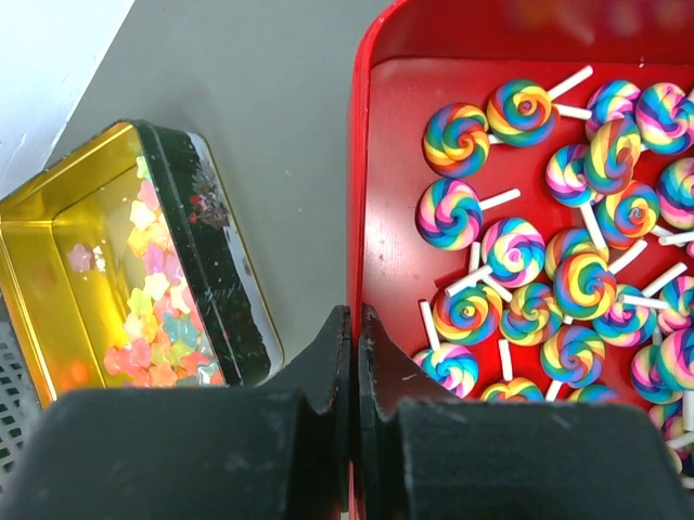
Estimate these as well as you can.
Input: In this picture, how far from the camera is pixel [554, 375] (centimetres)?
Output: 17.6 cm
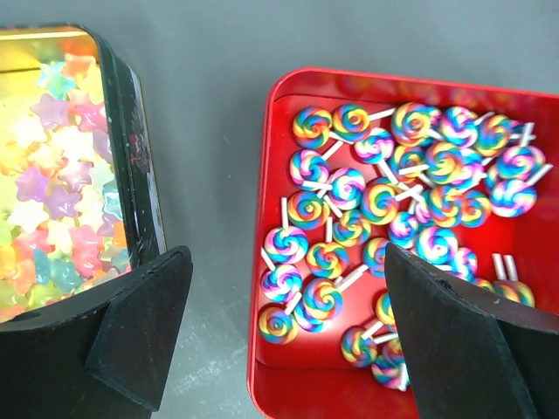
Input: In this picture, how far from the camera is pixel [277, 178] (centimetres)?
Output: 22.4 cm
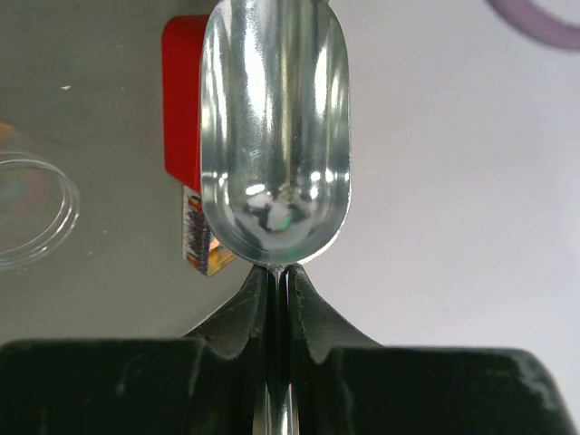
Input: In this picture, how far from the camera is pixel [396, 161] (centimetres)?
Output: 57.6 cm
